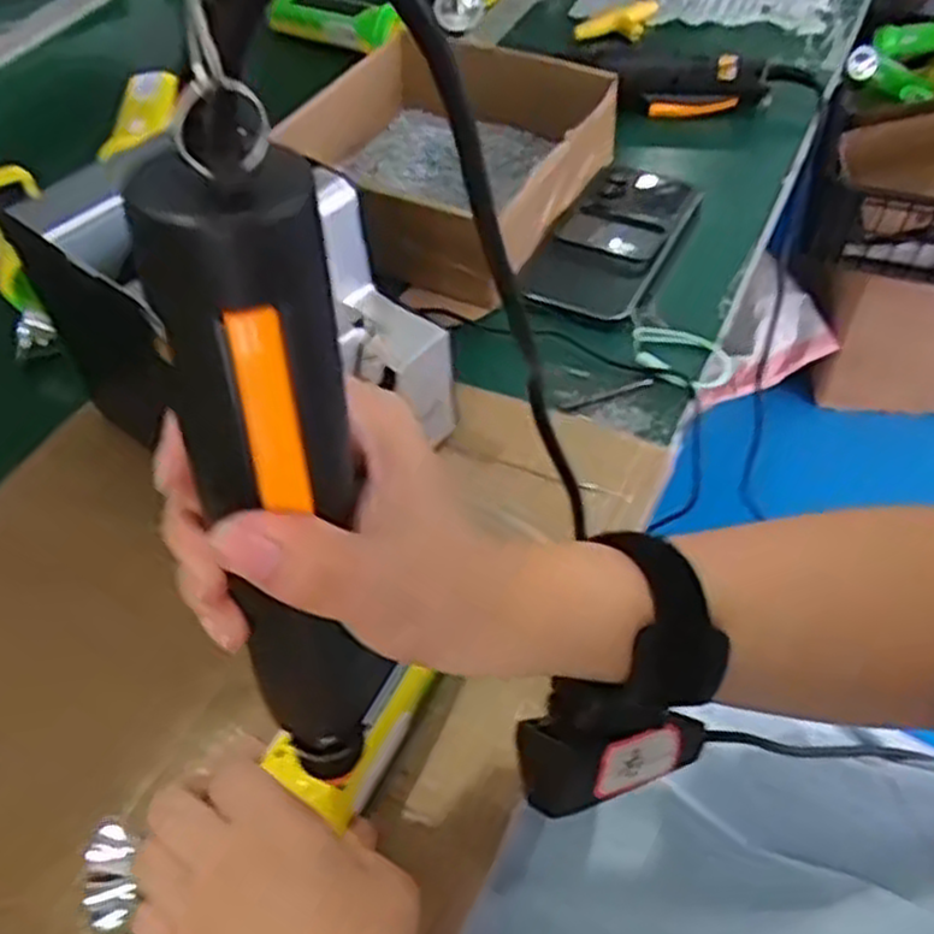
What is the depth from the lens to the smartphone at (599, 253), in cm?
62.7
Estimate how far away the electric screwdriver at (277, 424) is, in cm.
21.0
